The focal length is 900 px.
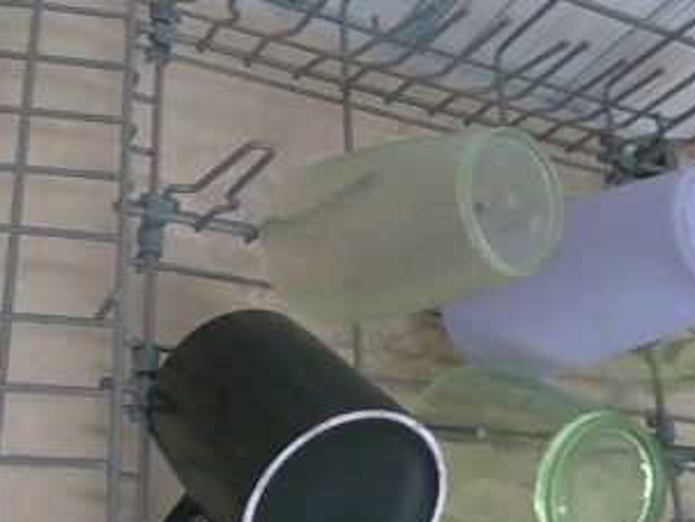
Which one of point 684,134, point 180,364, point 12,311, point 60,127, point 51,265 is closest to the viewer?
point 180,364

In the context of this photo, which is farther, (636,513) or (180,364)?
(636,513)

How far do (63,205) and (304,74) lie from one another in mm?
172

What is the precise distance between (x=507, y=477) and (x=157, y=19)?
27.6 cm

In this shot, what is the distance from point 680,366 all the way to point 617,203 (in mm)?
136

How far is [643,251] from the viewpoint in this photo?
381 millimetres

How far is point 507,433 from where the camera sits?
38.1 cm

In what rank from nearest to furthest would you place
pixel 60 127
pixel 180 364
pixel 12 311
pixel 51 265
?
pixel 180 364 → pixel 12 311 → pixel 51 265 → pixel 60 127

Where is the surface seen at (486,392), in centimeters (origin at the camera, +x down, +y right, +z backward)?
(5.9, 6.1, -41.0)

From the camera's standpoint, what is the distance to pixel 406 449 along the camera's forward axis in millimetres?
311

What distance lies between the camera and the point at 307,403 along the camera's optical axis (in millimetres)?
300

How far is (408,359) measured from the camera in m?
0.50

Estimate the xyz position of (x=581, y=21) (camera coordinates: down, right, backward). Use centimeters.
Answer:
(-15.2, 14.7, -60.7)

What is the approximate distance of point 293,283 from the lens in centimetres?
40.1

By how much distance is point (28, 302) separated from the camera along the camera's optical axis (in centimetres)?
39.6

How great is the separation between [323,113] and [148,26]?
0.396ft

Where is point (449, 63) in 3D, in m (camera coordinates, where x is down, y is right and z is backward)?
(-0.127, 0.064, -0.599)

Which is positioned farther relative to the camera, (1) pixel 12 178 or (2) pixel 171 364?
(1) pixel 12 178

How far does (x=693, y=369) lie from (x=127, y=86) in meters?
0.32

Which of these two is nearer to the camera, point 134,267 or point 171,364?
point 171,364

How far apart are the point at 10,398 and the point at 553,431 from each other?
0.747 feet

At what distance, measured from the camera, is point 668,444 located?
52.0cm

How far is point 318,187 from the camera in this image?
38.8cm
